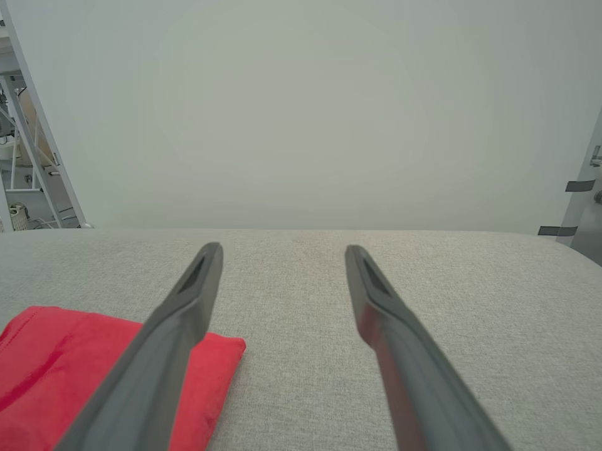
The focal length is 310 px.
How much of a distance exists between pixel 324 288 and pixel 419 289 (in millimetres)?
103

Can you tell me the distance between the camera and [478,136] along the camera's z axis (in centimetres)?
58.6

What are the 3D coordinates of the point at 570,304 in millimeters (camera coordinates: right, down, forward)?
(277, 81, 333)

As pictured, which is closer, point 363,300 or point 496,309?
point 363,300

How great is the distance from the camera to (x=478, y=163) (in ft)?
1.993

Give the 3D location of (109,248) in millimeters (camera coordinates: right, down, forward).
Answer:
(-298, 37, 451)

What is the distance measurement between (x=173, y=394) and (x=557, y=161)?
2.389 ft

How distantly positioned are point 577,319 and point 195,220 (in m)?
0.727

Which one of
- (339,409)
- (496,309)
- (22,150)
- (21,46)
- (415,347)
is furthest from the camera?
(22,150)

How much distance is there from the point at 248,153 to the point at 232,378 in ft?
1.707

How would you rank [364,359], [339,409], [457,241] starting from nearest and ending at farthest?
1. [339,409]
2. [364,359]
3. [457,241]

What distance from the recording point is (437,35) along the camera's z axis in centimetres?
52.5

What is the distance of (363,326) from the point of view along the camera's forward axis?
3.47 inches

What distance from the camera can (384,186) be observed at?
0.658 meters

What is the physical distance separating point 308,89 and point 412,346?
60.0cm

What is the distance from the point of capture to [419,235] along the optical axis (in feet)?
1.619

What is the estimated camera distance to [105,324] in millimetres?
256

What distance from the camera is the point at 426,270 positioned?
0.386 metres

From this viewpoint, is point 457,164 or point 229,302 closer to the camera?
point 229,302

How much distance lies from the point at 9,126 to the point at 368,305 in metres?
3.241

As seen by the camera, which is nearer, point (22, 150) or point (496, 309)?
point (496, 309)

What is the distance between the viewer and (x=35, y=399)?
0.197 meters

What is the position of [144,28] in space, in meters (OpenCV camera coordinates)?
(-0.320, -0.405, 0.592)
